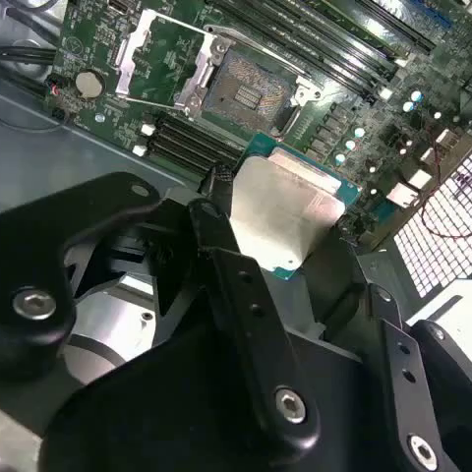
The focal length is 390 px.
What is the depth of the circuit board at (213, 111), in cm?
31.5
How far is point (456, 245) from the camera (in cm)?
26.8
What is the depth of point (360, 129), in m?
0.313
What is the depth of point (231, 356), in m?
0.070
